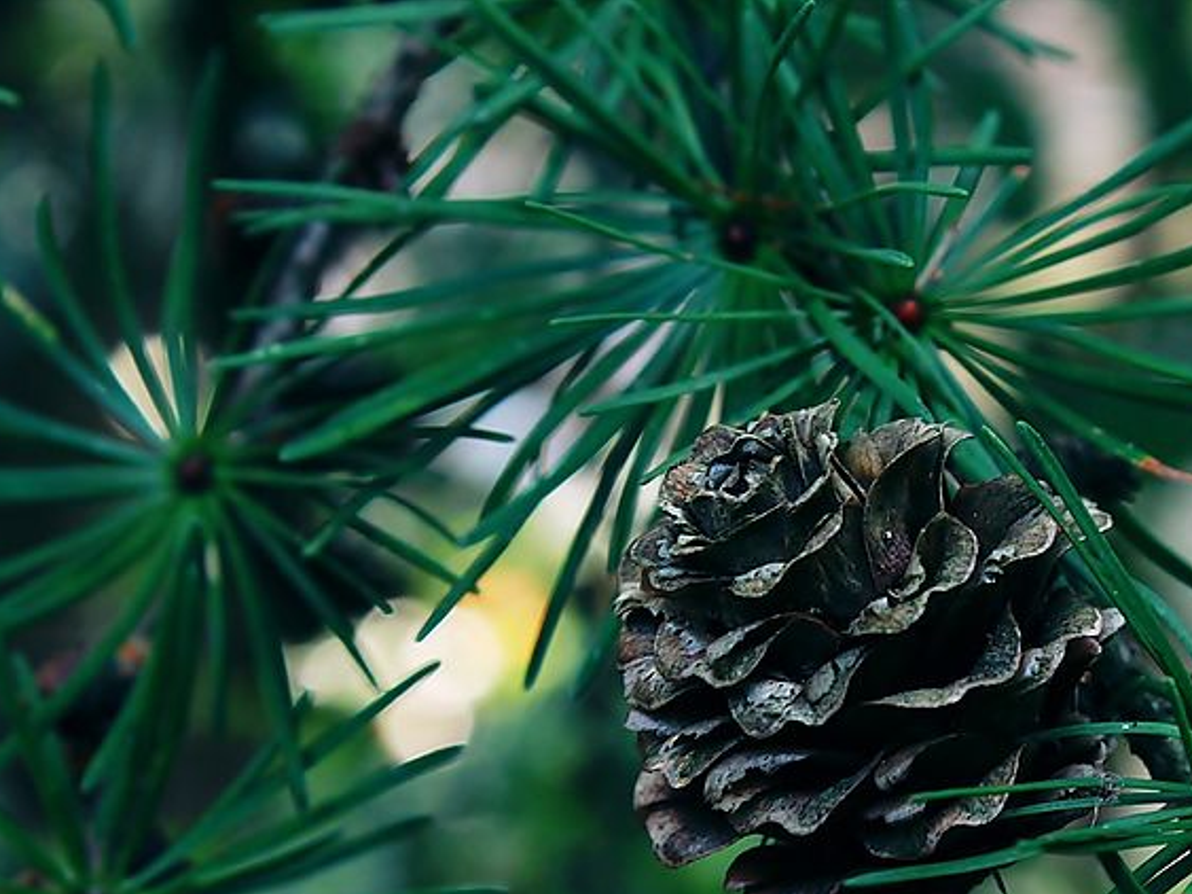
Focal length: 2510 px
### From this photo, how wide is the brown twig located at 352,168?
About 5 millimetres.

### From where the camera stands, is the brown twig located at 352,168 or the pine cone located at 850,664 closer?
The closer one is the pine cone.

